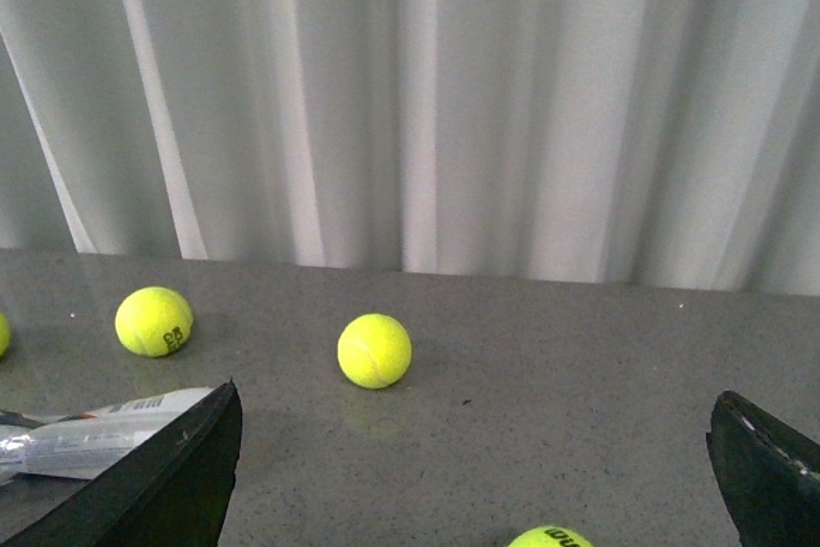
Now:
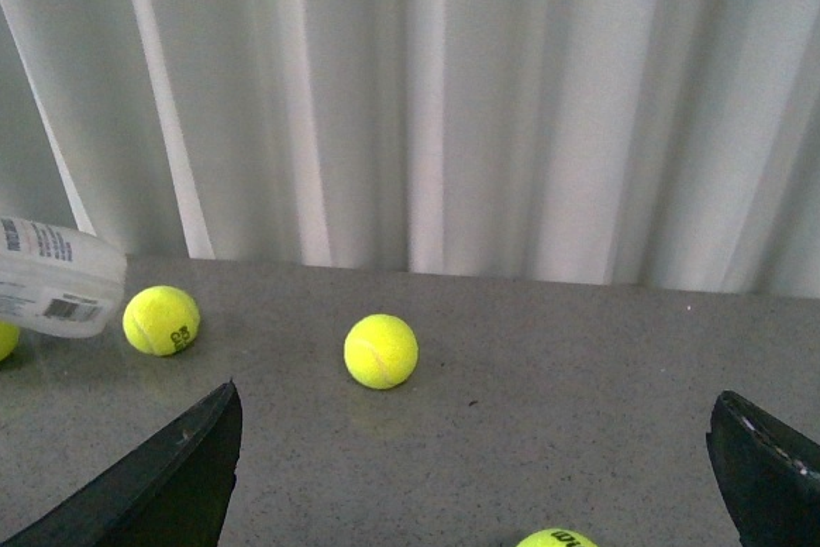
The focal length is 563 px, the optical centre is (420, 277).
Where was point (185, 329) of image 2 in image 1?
[178, 330]
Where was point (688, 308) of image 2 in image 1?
[680, 305]
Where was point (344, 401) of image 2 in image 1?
[338, 400]
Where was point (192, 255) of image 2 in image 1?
[184, 256]
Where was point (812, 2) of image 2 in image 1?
[800, 1]
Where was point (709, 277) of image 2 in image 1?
[701, 275]
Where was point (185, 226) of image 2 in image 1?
[177, 226]
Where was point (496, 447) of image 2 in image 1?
[490, 446]
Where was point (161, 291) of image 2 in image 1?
[153, 292]
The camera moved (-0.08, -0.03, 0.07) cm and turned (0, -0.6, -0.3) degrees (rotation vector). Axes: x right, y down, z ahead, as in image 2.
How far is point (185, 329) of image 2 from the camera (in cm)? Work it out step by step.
Match in image 1: (178, 330)
Lens distortion: small
Without the rotation = (178, 330) rotated by (0, 0.6, 0.3) degrees = (185, 329)
Parallax in x = 185 - 185 = 0 px, too small to triangulate
Estimated depth: about 55.3 cm
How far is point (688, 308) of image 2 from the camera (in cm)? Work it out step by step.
Match in image 1: (680, 305)
Lens distortion: small
Without the rotation = (680, 305) rotated by (0, 0.6, 0.3) degrees = (687, 307)
Parallax in x = 687 - 688 = -1 px, too small to triangulate
Estimated depth: about 65.6 cm
